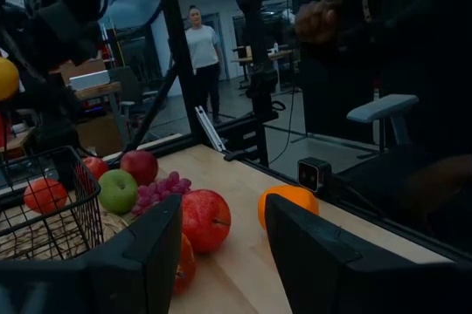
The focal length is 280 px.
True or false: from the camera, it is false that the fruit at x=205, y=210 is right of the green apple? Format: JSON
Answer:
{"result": "false"}
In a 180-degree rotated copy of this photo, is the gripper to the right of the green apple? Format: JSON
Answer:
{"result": "no"}
